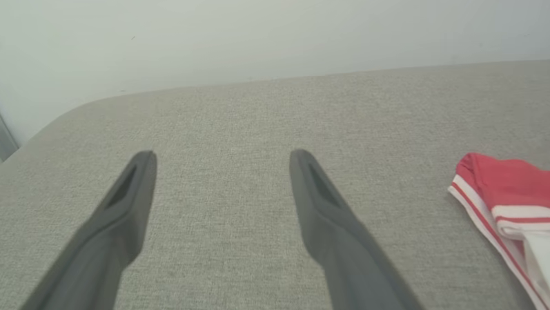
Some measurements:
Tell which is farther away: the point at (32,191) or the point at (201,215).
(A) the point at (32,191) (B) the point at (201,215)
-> (A)
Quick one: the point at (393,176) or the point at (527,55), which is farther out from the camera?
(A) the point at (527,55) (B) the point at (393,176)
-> (A)
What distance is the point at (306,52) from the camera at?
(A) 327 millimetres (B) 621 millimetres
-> (B)
